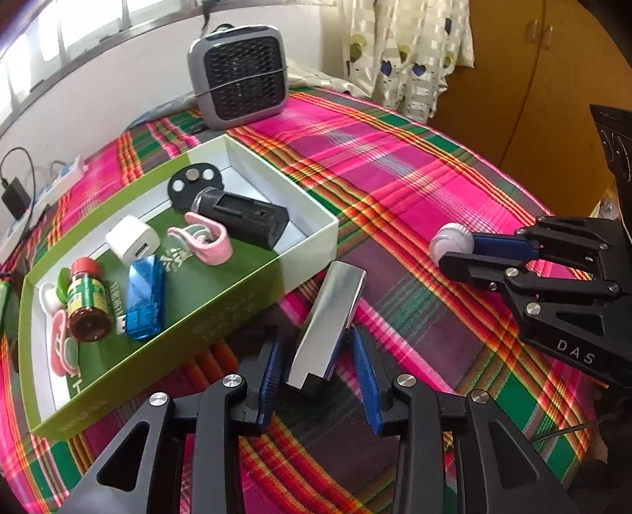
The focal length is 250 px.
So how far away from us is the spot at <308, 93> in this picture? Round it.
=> 36 cm
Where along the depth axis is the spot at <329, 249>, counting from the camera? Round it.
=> 14 cm
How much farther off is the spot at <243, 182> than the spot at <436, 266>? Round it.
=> 5 cm
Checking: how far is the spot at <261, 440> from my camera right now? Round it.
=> 9 cm
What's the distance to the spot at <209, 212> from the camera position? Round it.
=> 15 cm
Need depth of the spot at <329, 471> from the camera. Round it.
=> 8 cm
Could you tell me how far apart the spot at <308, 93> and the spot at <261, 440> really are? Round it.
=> 46 cm
